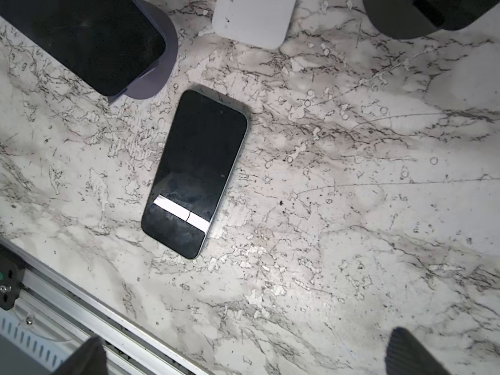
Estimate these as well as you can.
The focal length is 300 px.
Should the gripper move to the right or to the left in order to line up with the phone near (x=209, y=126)? -> left
Is 110 mm forward too far, in the sense that the gripper's fingertips would go past the phone? Return a boolean. -> false
